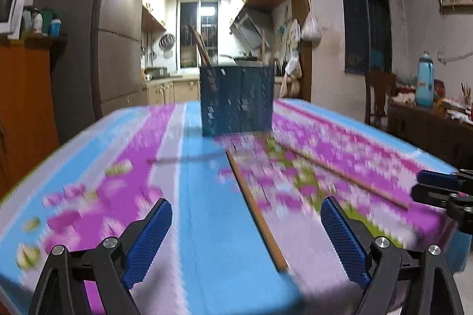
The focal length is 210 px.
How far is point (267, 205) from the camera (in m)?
0.204
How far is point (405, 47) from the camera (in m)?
1.699
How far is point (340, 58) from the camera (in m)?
1.612
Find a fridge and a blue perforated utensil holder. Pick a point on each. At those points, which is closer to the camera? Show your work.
Fridge: at (110, 39), depth ≈ 78.9 cm
Blue perforated utensil holder: at (238, 100), depth ≈ 38.3 cm
Depths: 38.3 < 78.9
Answer: blue perforated utensil holder
